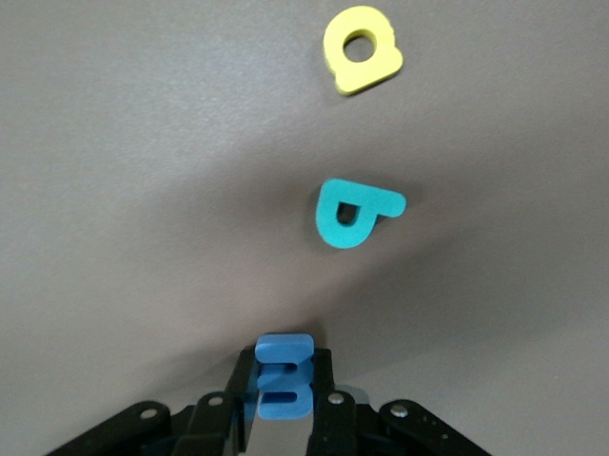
<question>I want to know how far the spot at column 266, row 74 is from the camera. Use cm. Number only.</question>
<answer>13</answer>
<question>I want to know how far the spot at column 226, row 199 is from the camera. Use cm. Number only.</question>
<answer>14</answer>
<question>I want to know how far the spot at column 186, row 326 is from the camera. Use cm. Number only.</question>
<answer>15</answer>
